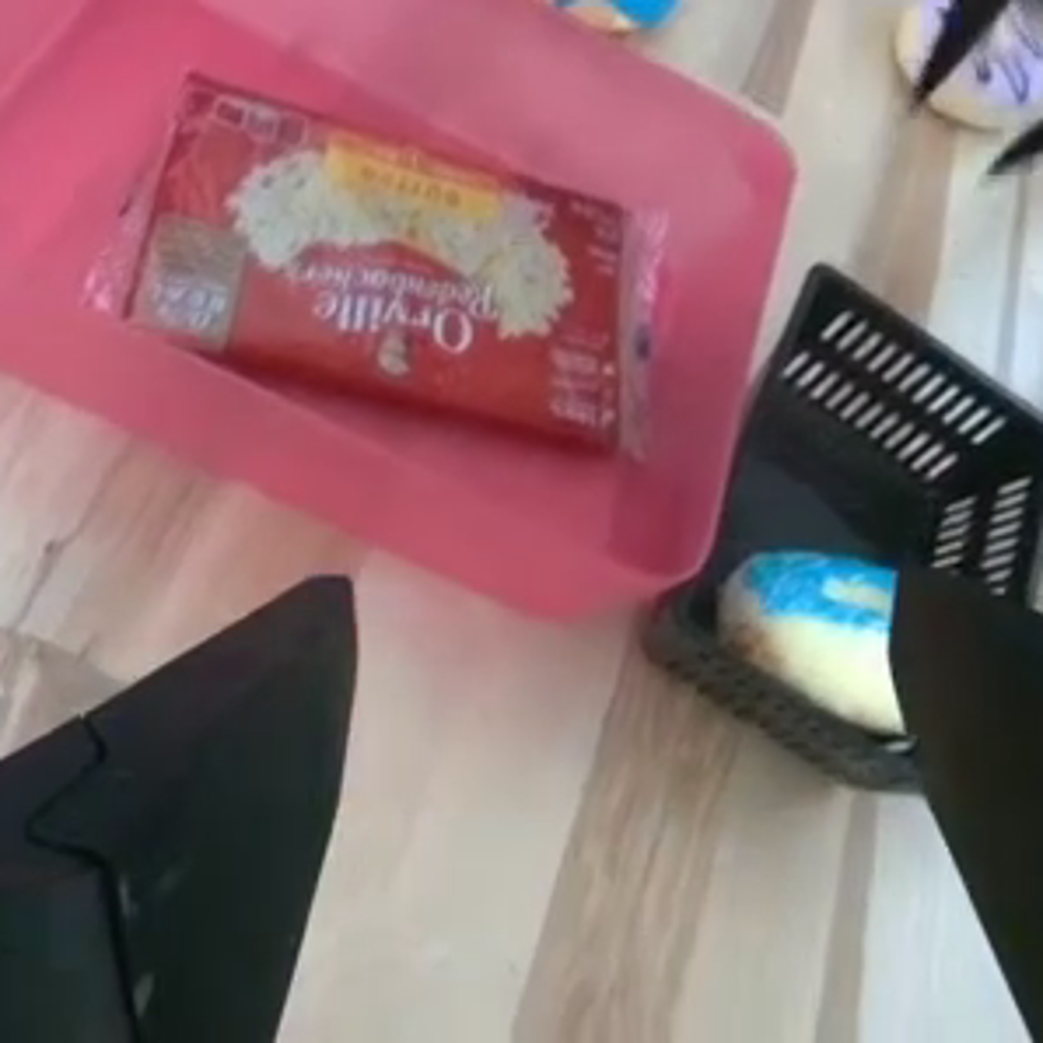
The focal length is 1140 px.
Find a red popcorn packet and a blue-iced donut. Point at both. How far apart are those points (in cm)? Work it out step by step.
Red popcorn packet: pixel (390, 274), depth ≈ 37.0 cm
Blue-iced donut: pixel (817, 624), depth ≈ 32.4 cm
Difference across the image ≈ 16.6 cm
Depth difference = 37.0 − 32.4 = 4.6 cm
Total distance = √(difference across the image² + depth difference²) = √(16.6² + 4.6²) = 17.2 cm
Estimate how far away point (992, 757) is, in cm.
8.8
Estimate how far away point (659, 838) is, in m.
0.339
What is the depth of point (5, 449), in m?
0.315
